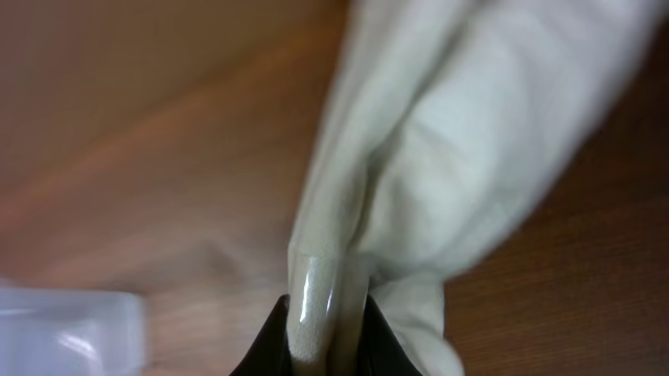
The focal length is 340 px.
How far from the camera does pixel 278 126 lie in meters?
0.33

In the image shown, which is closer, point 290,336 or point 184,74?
point 290,336

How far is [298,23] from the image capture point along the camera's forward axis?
33.8cm

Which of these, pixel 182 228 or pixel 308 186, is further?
pixel 182 228

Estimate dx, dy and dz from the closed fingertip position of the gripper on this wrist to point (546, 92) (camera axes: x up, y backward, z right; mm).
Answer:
(87, -91, 119)

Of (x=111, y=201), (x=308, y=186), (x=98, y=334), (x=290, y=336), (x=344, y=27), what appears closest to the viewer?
(x=290, y=336)

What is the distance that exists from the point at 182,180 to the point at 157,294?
118 mm

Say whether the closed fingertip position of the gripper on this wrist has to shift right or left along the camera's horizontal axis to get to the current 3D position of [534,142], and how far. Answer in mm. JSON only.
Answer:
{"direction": "right", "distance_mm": 113}

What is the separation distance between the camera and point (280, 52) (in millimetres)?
345

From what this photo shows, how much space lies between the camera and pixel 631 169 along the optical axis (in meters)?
0.21

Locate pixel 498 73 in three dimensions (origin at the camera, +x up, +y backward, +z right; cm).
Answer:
(6.3, -18.8, 9.3)

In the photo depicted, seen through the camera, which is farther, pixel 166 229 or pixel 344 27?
pixel 166 229

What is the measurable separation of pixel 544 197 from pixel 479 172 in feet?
0.25

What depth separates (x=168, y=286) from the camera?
0.34 metres

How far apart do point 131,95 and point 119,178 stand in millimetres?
99

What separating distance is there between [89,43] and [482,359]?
1.316ft

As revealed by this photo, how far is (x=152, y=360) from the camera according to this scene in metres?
0.32

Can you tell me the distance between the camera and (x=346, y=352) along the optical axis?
0.07 m

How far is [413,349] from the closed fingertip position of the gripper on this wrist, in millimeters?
140

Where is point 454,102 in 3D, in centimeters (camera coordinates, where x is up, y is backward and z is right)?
(4.8, -19.2, 7.0)

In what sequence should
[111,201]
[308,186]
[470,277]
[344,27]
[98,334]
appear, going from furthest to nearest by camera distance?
[111,201]
[98,334]
[344,27]
[308,186]
[470,277]

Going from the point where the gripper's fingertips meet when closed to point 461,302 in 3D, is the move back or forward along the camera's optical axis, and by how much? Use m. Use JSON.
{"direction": "forward", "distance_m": 0.139}

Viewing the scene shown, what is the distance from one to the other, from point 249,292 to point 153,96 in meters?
0.25

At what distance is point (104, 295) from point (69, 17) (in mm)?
271

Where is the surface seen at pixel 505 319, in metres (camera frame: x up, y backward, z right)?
(-0.087, -0.222, 0.115)

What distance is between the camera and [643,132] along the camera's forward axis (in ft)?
0.71

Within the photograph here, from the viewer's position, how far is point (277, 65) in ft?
1.13
